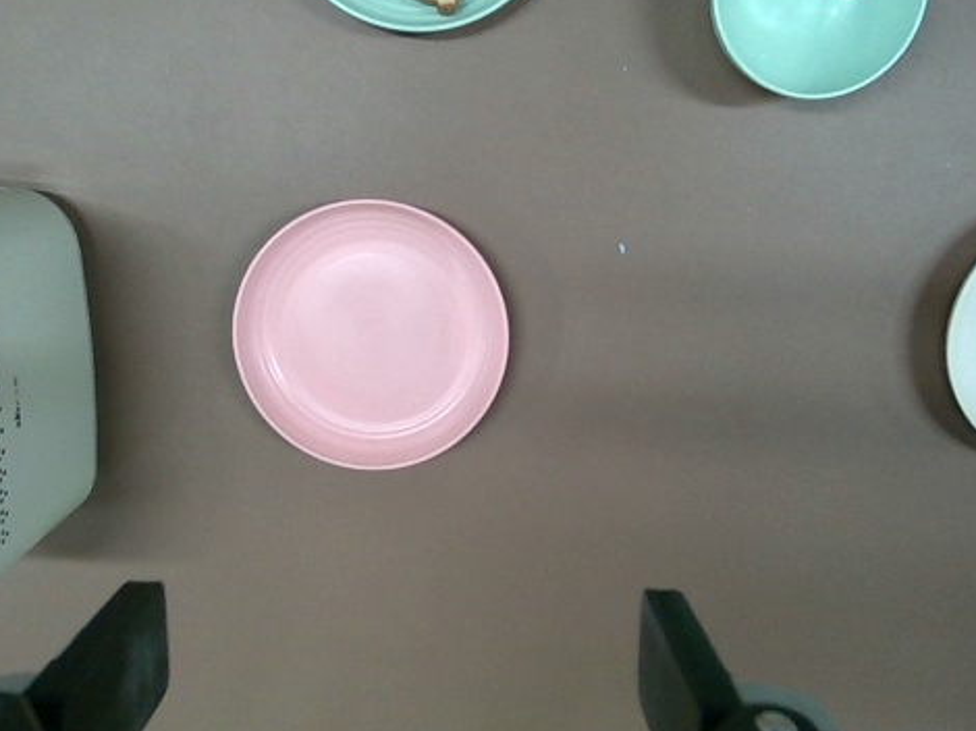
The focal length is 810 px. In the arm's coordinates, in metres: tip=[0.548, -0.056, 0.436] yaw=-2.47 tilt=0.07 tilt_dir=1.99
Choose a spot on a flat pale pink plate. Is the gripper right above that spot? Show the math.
Flat pale pink plate: pixel (372, 331)
Where the gripper would land: (451, 321)
Error right in the image ~ -0.060 m
Error up in the image ~ -0.008 m
Image right, in the arm's axes = (cos(yaw), sin(yaw)) = (cos(-2.47), sin(-2.47)) = (-0.783, -0.622)
Image up, in the arm's axes = (-sin(yaw), cos(yaw)) = (0.622, -0.783)
Move = error right * image right + error up * image up = -0.060 * (-0.783, -0.622) + (-0.008) * (0.622, -0.783) = (0.042, 0.044) m
Goal = tip + move = (0.548, -0.056) + (0.042, 0.044) = (0.590, -0.012) m
Distance to move = sqrt(0.042**2 + 0.044**2) = 0.061 m
Lined up (within 0.02 m)? 0.061 >= 0.02, so no
